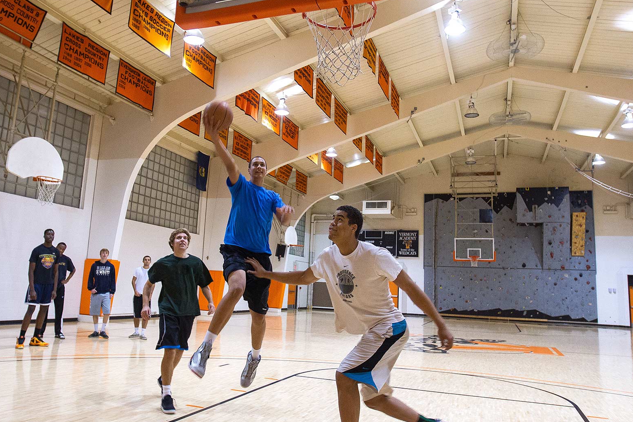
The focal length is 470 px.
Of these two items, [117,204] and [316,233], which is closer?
[117,204]

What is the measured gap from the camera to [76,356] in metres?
5.91

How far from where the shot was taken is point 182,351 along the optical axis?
3.87m

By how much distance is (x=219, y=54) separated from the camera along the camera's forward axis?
10237 mm

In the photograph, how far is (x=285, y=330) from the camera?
36.7ft

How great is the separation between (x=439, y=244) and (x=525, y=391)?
16283 millimetres

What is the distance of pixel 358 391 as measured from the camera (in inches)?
104

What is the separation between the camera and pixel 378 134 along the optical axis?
16.4 metres

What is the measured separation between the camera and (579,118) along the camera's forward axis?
14867 mm

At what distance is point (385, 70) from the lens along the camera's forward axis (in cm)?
1136

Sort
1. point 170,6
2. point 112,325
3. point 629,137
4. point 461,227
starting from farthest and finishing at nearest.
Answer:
point 461,227, point 629,137, point 112,325, point 170,6

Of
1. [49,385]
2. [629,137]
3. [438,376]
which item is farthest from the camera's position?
[629,137]

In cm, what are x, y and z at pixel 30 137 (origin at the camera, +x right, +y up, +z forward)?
(-504, 130, 827)

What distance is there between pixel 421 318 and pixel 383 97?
30.9ft

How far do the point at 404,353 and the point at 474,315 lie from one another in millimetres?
13513

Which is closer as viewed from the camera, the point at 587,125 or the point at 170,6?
the point at 170,6

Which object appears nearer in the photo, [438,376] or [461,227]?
[438,376]

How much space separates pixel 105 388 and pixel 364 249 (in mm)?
2879

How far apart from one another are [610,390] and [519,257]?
50.4ft

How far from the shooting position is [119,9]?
8465 millimetres

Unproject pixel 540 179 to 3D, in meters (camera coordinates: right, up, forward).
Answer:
(9.46, 1.33, 19.79)

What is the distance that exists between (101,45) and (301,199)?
10966 mm

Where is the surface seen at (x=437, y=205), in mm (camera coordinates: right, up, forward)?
(5444, 251, 21033)
